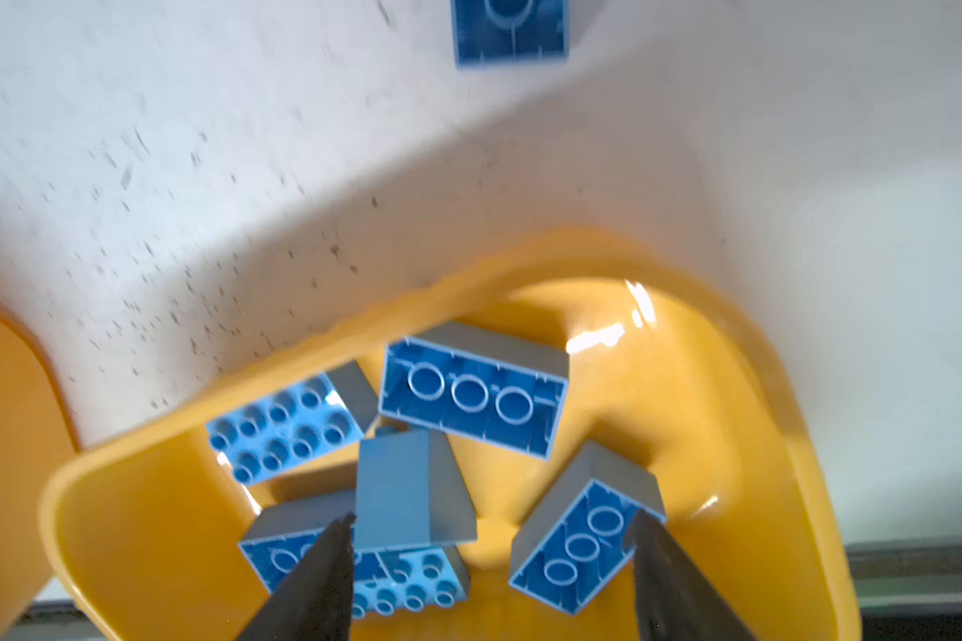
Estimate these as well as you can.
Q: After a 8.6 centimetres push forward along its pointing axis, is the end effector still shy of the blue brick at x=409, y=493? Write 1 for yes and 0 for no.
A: 0
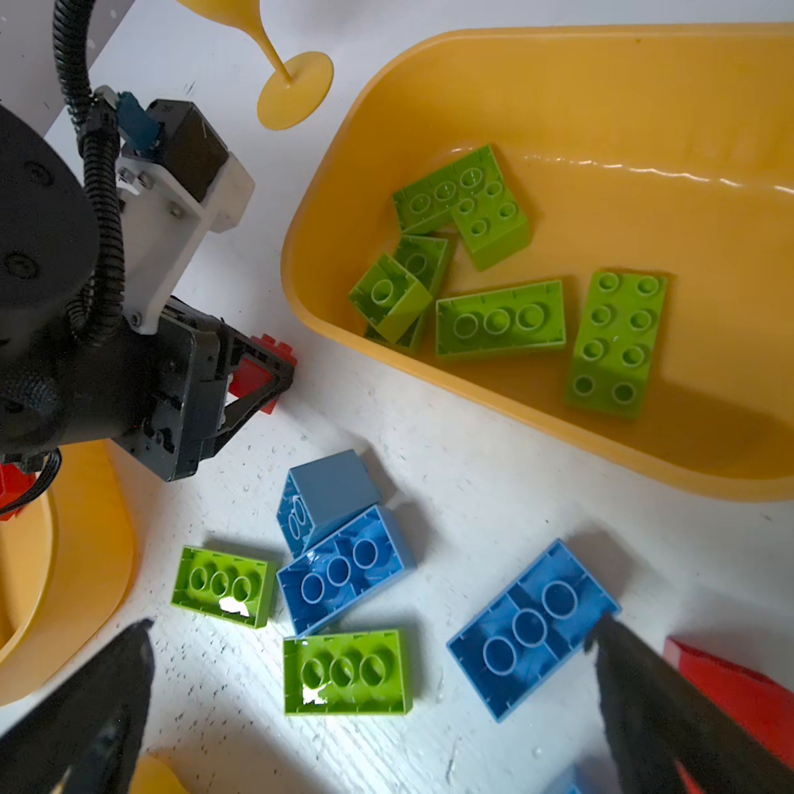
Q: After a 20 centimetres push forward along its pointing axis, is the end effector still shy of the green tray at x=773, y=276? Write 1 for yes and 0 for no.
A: 0
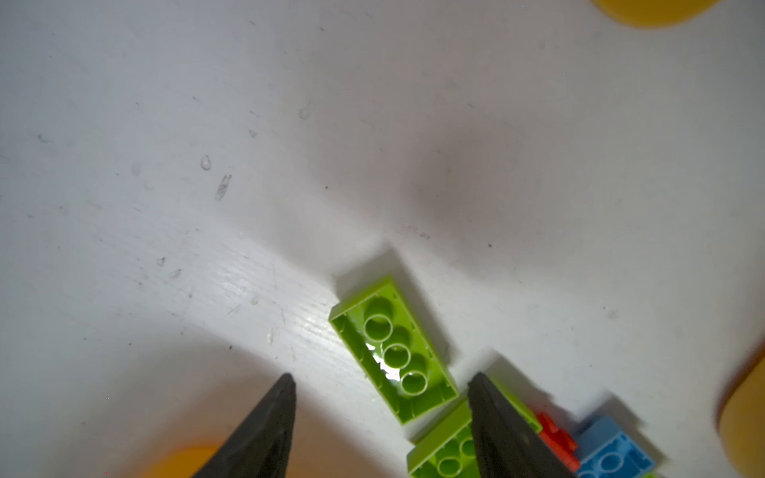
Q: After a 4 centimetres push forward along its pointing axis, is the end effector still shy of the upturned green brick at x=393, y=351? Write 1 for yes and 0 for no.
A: 0
